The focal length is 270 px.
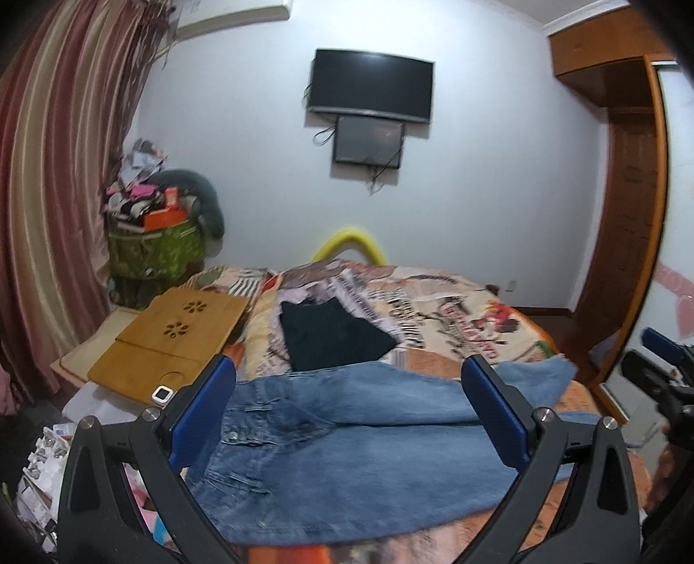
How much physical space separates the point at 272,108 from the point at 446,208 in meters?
1.288

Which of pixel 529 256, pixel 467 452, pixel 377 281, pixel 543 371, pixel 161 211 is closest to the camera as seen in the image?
pixel 467 452

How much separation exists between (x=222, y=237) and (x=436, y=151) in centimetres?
151.1

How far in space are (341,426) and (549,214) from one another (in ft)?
7.090

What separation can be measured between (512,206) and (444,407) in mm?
1754

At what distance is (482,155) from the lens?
4.854ft

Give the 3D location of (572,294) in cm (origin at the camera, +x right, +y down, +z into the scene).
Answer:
(215.5, 11.7, 190.9)

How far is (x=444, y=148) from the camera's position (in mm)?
1472

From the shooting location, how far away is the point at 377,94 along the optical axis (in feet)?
4.249

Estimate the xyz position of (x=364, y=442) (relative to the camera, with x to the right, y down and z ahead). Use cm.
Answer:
(2.3, 21.0, 30.8)

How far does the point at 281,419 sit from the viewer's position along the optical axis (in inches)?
15.42

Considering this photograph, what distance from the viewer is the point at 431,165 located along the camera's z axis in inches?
59.84

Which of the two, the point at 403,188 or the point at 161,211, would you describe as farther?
the point at 403,188

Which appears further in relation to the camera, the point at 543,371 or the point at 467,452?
the point at 543,371

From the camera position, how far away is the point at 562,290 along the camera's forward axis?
189.0 cm

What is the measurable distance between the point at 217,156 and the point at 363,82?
3.357 feet

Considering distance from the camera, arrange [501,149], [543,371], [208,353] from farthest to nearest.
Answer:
[501,149] → [208,353] → [543,371]

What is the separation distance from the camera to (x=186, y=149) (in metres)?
1.426

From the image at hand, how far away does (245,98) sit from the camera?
4.369ft

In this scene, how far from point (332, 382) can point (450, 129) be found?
1645 mm

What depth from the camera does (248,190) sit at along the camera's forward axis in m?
1.565

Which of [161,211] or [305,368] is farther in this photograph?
[161,211]

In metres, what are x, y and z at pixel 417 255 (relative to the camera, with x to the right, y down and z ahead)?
(0.467, -0.177, 1.752)
